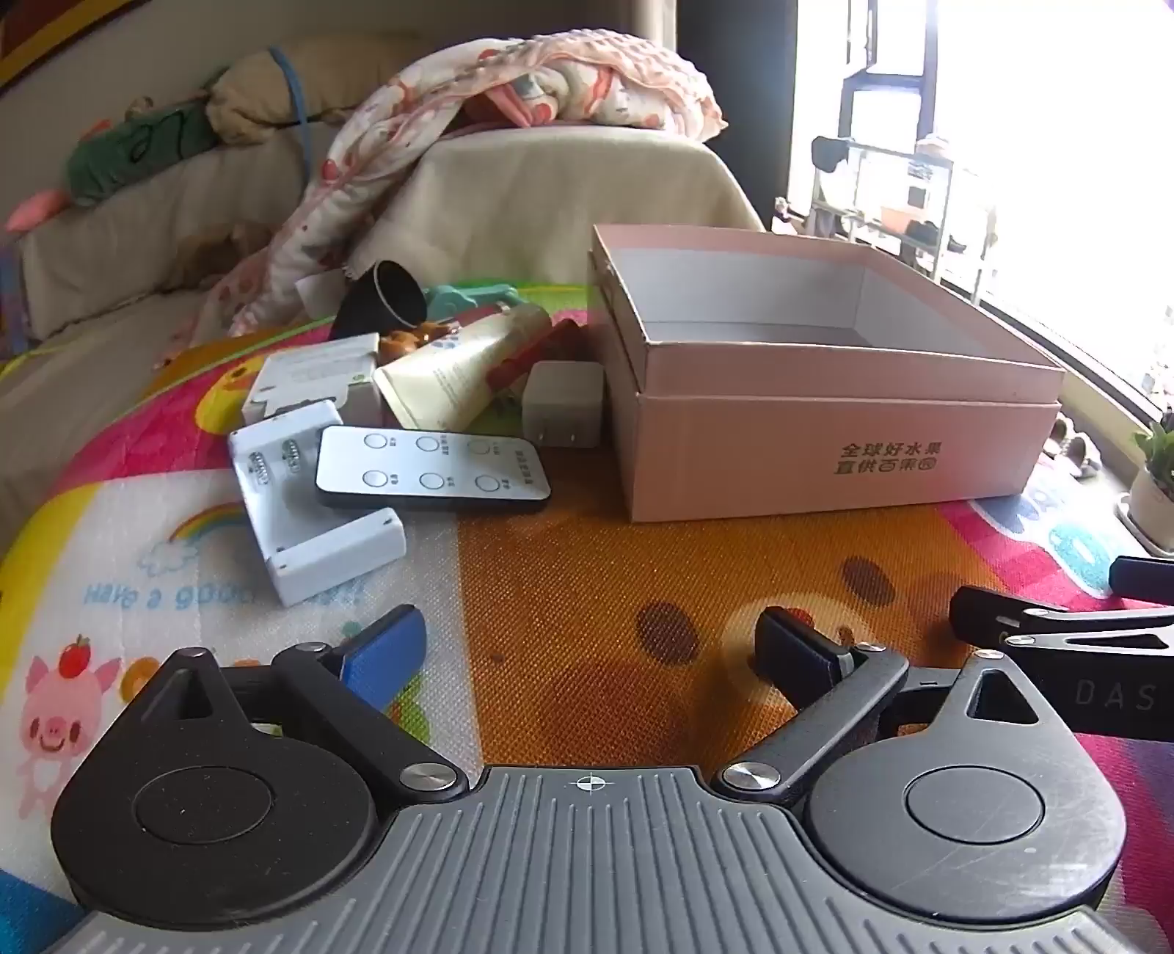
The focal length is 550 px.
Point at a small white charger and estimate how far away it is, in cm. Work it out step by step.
Position in the image: (564, 392)
Endpoints: (521, 402), (602, 405)
Apparent span = sqrt((602 - 521)^2 + (405 - 402)^2) = 81 px
Actual span: about 3.3 cm
Depth = focal length * actual span / apparent span = 550 * 3.3 / 81 = 22.4 cm
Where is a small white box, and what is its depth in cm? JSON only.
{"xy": [315, 548], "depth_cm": 15.6}
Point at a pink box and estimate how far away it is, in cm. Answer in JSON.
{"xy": [780, 372], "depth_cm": 16.2}
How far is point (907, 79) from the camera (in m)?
1.736
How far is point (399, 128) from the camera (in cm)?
37.3
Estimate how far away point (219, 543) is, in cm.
17.5
